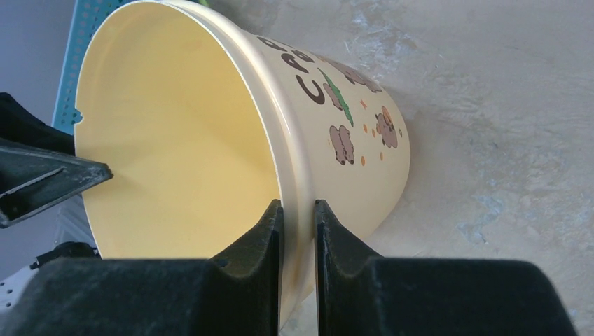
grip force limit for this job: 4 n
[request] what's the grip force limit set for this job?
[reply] the grip force limit is 4 n.
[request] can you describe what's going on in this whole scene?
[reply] a black gripper at the bottom of the view has the rim of a cream-coloured container with printed decorations between its fingers. the container is tipped so you can see into it, over a worn grey surface. there's something blue with holes in the top left corner, and another black gripper-like part reaches in from the left.
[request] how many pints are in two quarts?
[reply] four pints
[request] Work out how far pixel column 556, row 24 is from the camera's viewpoint. Reply in plain English.
[reply] From the lens, pixel column 556, row 24 is about 0.314 meters away.
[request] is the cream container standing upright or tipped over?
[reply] it's tipped over on its side.
[request] I'm trying to figure out if pixel column 385, row 85 or pixel column 12, row 169 is closer to the camera. Which? Reply in plain English.
[reply] When pixel column 385, row 85 and pixel column 12, row 169 are compared by distance to the camera, the closer is pixel column 12, row 169.
[request] Estimate how far from the lens the bucket at column 175, row 140 is. Reply in plain English.
[reply] The bucket at column 175, row 140 has a depth from the camera of 0.279 meters.
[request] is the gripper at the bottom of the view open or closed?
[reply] it's closed on the rim of the cream container.
